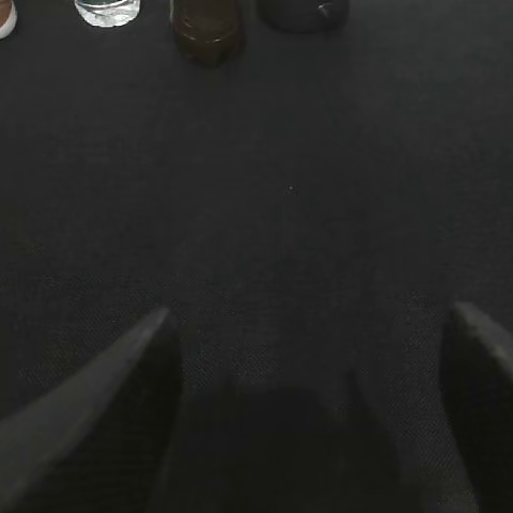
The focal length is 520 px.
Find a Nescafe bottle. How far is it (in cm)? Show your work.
Pixel: (207, 26)
Edge pixels: (174, 33), (244, 33)
Apparent size = 244 - 174 = 70 px
Actual size: about 4.8 cm
Distance from the camera = focal length * actual size / apparent size = 520 * 4.8 / 70 = 35.7 cm
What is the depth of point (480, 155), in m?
0.337
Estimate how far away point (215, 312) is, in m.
0.270
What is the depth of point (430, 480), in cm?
22.9
